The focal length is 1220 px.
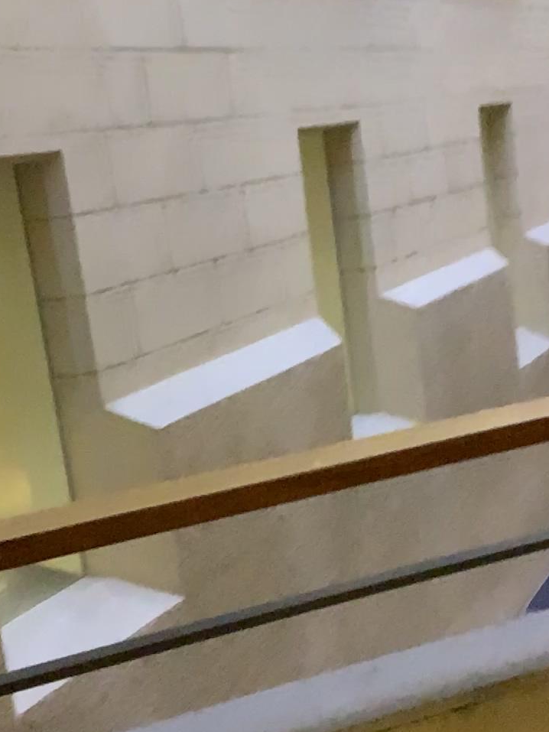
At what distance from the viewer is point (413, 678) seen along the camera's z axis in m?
2.17

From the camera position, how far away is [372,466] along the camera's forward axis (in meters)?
2.00

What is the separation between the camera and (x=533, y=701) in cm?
213

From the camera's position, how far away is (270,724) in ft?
6.77

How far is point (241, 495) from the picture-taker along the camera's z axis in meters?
1.96

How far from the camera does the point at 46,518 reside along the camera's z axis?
6.19 ft

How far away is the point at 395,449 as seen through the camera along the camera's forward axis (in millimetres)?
2026
